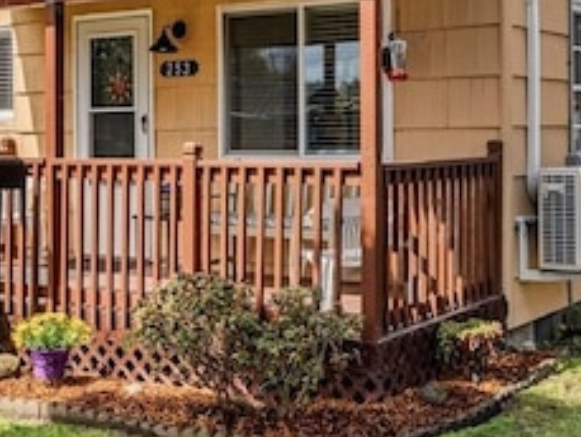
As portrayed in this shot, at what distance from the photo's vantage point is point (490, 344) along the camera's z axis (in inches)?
266

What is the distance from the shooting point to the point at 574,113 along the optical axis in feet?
27.0

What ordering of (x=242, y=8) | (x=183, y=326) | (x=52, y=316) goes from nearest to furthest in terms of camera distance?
(x=183, y=326)
(x=52, y=316)
(x=242, y=8)

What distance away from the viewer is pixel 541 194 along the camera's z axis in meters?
7.20

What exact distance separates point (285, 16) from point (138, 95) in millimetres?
1742

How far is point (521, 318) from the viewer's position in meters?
7.38

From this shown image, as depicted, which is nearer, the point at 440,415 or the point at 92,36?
the point at 440,415

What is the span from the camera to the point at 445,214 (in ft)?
21.0

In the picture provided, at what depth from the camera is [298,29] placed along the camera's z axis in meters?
7.92

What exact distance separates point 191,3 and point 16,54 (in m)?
2.03

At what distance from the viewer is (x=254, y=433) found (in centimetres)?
528

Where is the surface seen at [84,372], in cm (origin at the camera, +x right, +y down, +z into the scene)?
(-136, 101, 653)

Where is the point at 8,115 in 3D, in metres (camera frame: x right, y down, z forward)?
(-2.75, -1.01, 9.50)

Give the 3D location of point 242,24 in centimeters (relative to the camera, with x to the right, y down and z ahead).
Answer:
(-41, -168, 828)

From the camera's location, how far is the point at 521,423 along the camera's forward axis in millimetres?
5659

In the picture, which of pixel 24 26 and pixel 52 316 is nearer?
pixel 52 316

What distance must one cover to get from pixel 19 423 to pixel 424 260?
8.83 feet

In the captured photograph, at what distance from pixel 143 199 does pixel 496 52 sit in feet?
8.86

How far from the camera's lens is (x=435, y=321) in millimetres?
6293

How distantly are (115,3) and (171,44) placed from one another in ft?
2.31

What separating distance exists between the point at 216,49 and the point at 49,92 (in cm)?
159

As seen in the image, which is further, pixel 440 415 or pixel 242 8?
pixel 242 8

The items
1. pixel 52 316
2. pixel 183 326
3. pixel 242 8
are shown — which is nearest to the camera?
pixel 183 326
